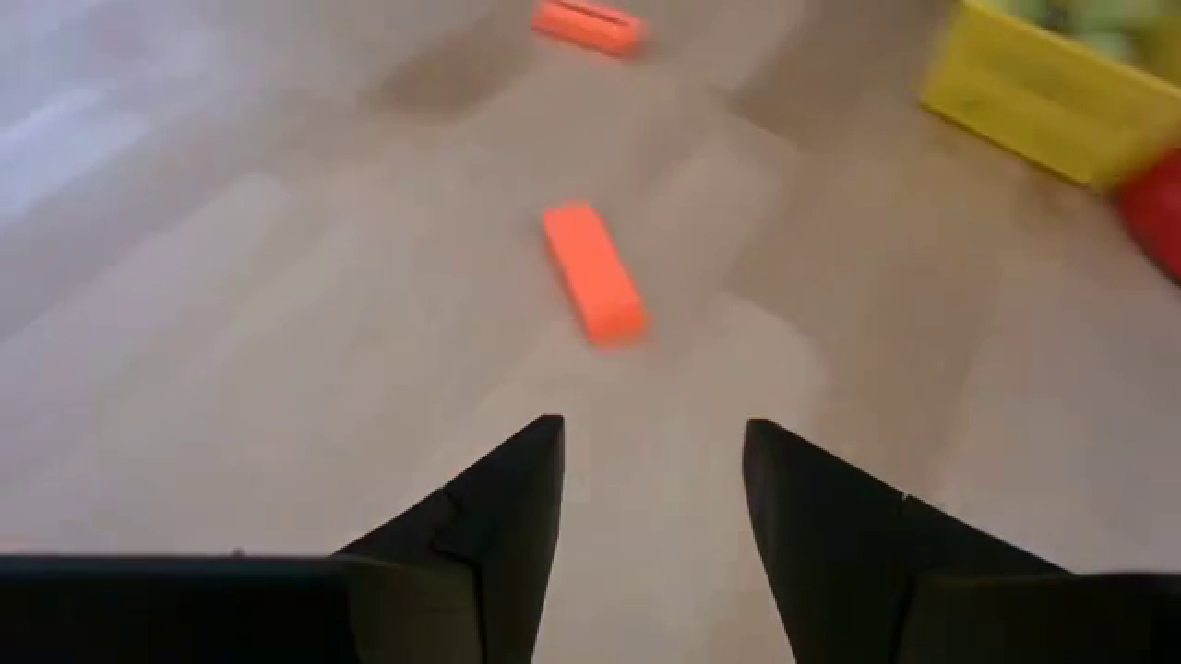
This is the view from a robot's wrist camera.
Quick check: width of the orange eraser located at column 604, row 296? 0.022 m.
